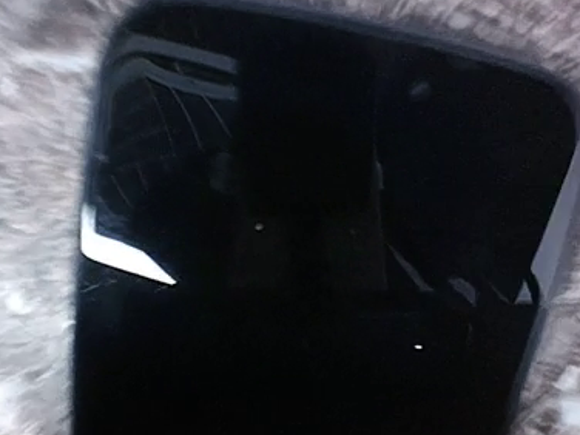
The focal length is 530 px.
Between the point at (232, 3) and the black phone @ (312, 306), what's the distance (cm)? Digits only.
5.5

Guess how far the black phone @ (312, 306) is from the lens. [cm] Digits only.
9.1

what depth is the point at (230, 369) at
[cm] Digits only.
9.3

I'd like to know the distance between the point at (391, 286) and the point at (230, 369). [cm] Digits only.
3.3

Please estimate how far the point at (270, 20) lies from the point at (559, 236). [cm] Digits only.
6.5

How much distance separates the camera from the point at (232, 3) (cm)? Digits only.
8.7

